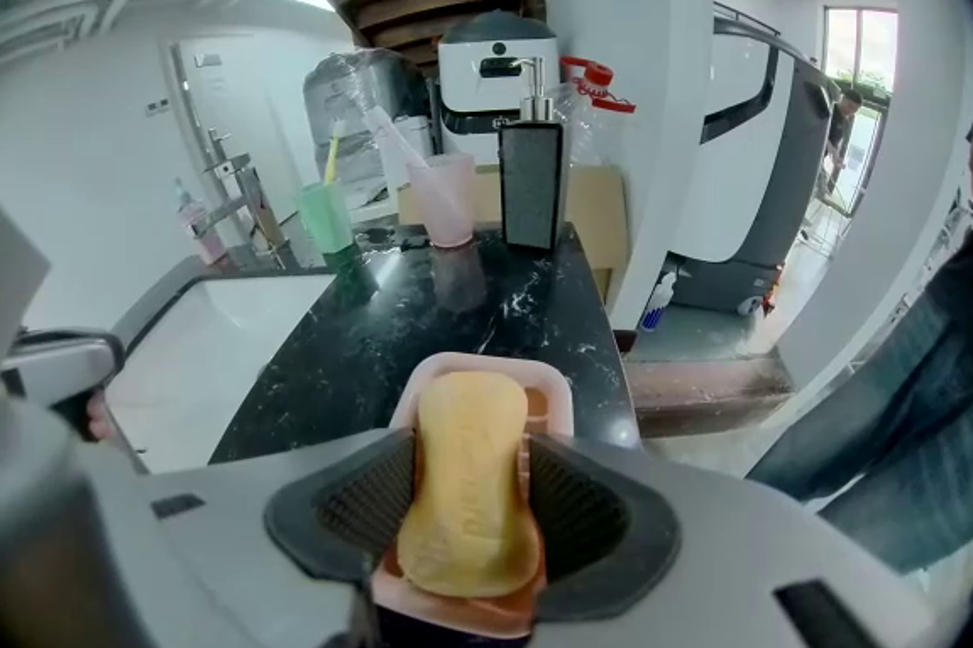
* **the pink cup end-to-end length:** 10.3 cm
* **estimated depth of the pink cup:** 25.9 cm
